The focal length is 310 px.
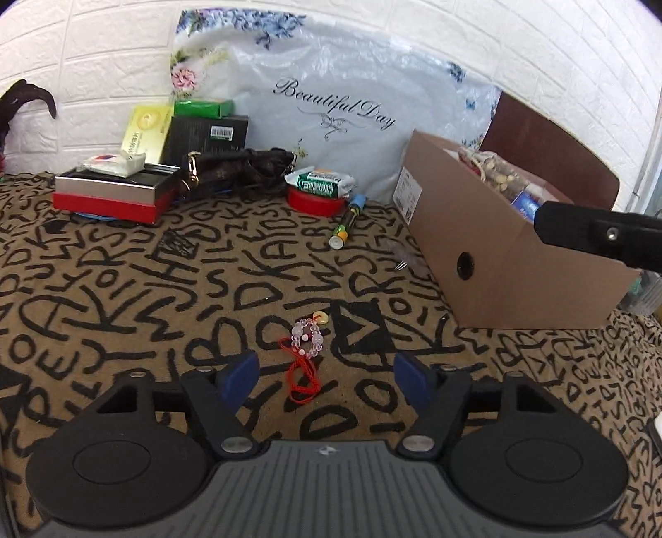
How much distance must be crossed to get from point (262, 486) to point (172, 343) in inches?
6.46

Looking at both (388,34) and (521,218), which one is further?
(388,34)

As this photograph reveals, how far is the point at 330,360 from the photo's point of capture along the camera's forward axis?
0.205 meters

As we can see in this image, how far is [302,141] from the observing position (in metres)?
0.394

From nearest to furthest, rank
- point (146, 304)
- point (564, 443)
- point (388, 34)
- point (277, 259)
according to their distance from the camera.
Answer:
point (564, 443) → point (146, 304) → point (277, 259) → point (388, 34)

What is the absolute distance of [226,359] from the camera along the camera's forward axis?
0.187m

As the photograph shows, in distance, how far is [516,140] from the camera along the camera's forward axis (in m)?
0.413

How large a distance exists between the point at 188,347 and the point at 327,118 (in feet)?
1.109

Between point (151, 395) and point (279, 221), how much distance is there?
0.892 ft

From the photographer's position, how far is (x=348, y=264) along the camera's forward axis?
29.5cm

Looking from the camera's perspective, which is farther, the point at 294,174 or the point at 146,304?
the point at 294,174

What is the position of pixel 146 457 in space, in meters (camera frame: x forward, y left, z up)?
(0.049, 0.038, -0.037)

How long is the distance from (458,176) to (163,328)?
11.65 inches

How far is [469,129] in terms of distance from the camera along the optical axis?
399 millimetres

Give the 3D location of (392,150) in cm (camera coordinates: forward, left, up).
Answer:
(41.6, -9.7, 19.1)

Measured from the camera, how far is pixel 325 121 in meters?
0.380

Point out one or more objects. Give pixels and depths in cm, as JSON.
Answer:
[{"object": "bench", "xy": [124, 290], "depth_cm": 20.3}, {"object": "bead charm", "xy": [306, 337], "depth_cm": 21.3}]

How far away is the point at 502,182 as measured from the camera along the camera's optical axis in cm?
31.8
